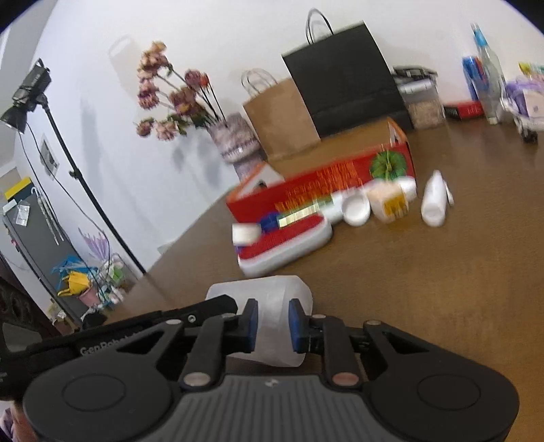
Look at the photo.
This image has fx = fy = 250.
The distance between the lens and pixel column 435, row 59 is 0.468 m.
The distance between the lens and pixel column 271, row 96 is 0.685 m.
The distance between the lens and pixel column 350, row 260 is 0.276 m.
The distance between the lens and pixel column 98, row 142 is 1.131 m.
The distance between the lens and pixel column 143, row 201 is 1.290 m.
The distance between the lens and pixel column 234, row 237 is 0.384 m.
